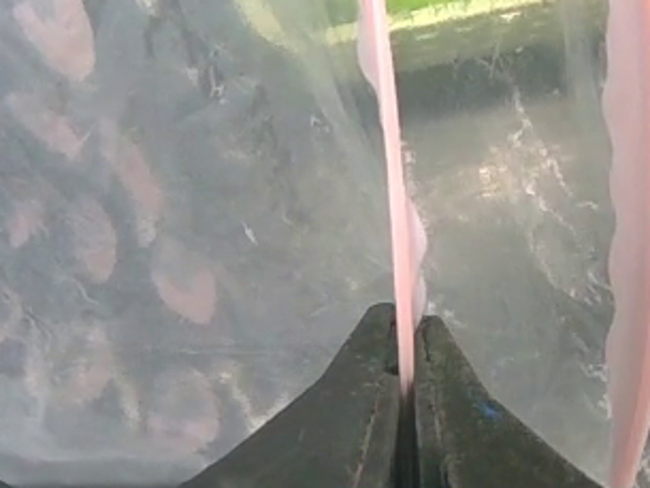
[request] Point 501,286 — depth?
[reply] Maybe 0.351 meters.
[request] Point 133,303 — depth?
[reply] Somewhere near 0.341 meters.
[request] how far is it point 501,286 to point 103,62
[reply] That's roughly 0.166 meters.
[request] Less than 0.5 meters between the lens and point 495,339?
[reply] Yes.
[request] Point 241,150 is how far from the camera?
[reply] I'd estimate 0.320 meters.
